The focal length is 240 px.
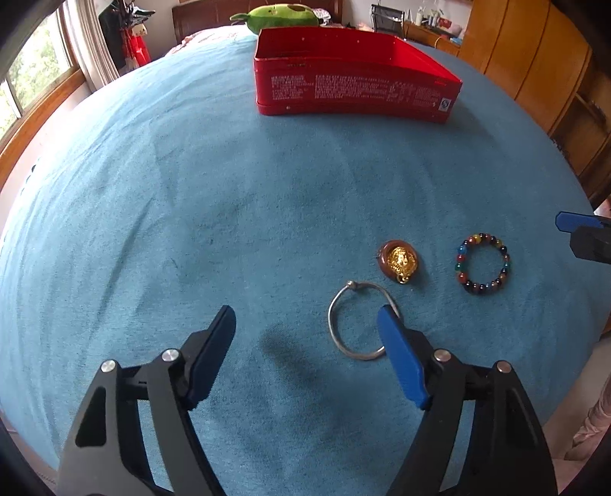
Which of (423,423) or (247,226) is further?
(247,226)

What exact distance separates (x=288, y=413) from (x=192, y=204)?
0.536 feet

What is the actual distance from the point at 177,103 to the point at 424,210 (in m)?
0.338

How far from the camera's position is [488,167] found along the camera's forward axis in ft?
0.689

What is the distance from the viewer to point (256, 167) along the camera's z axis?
0.612 ft

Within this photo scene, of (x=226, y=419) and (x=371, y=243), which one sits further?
(x=371, y=243)

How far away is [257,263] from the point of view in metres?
0.152

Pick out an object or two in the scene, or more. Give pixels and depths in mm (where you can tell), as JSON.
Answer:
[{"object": "red tin", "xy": [354, 78], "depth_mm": 190}, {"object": "multicoloured bead bracelet", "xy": [483, 263]}, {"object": "silver bangle", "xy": [357, 321]}, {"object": "brown ring", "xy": [399, 261]}]

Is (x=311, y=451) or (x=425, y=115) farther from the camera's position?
(x=425, y=115)

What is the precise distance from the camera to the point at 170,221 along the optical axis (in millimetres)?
162

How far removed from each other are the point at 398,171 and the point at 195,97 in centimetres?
28.6

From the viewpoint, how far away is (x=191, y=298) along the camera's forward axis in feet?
0.455

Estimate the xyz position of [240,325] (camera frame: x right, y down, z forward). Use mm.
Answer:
(-40, 46, 133)

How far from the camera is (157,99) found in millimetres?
264

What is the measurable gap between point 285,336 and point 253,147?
0.164m

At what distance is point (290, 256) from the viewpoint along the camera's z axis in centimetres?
15.4

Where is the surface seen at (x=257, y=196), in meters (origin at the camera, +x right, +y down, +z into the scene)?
(-0.037, -0.041, 0.173)

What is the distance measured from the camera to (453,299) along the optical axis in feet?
0.468
